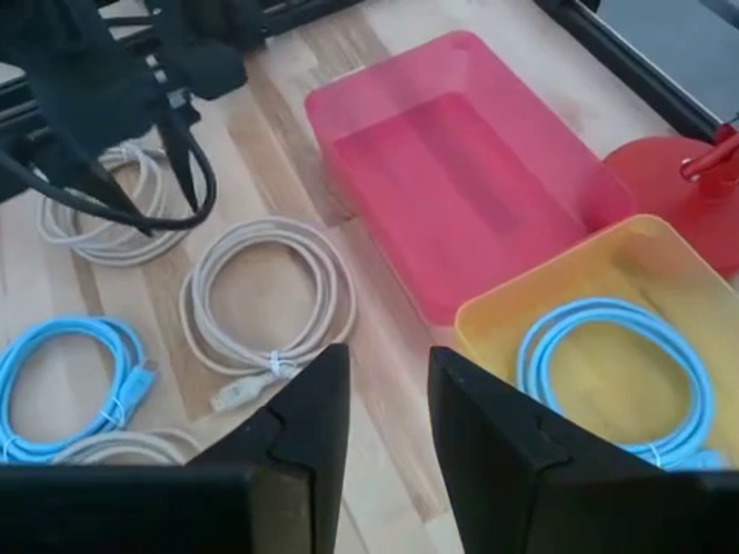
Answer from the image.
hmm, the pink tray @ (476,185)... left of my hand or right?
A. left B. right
B
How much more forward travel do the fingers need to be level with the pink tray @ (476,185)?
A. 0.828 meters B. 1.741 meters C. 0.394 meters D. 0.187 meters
C
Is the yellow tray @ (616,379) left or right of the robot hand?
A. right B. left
A
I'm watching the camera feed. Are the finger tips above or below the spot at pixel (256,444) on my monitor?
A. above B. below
A
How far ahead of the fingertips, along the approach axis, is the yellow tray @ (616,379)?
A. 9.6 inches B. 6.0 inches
A
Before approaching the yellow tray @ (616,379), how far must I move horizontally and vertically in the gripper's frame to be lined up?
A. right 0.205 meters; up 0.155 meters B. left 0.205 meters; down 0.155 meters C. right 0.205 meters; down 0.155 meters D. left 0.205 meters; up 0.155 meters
C
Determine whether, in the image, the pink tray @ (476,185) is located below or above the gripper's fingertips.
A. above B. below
A
